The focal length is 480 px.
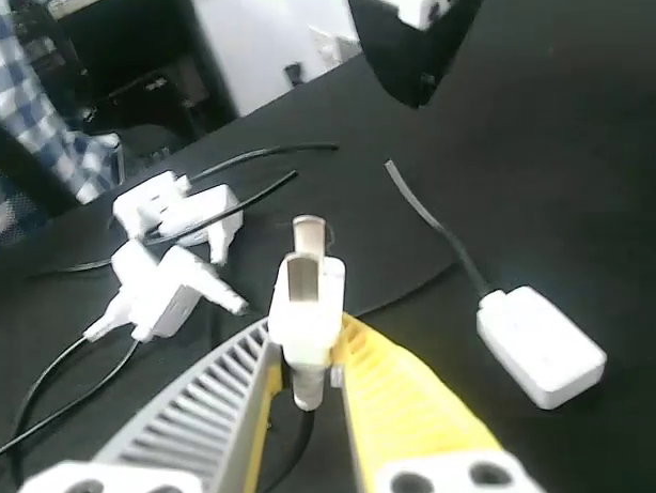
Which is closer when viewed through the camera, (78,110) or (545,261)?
(545,261)

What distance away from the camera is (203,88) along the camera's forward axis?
5.093 feet

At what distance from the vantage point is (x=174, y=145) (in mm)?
1014

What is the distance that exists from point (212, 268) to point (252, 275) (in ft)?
0.087

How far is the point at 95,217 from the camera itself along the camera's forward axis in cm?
40.5

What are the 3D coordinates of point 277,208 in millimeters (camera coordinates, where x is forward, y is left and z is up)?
(353, 37, 28)

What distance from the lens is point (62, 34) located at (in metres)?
1.048

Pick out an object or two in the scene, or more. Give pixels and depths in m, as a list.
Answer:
- white plug (307, 293): 0.109 m

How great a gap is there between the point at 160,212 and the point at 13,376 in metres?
0.143

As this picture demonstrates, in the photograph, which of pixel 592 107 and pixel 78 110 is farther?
pixel 78 110

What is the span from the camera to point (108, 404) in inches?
10.72

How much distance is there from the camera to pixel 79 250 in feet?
1.243

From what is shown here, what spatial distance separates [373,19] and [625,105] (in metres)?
0.258

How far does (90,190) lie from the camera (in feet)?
2.274

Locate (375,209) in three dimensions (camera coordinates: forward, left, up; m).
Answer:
(0.327, -0.032, 0.025)

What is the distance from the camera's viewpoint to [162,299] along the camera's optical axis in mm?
283

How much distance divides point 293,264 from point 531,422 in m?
0.158

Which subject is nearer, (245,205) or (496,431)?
(496,431)
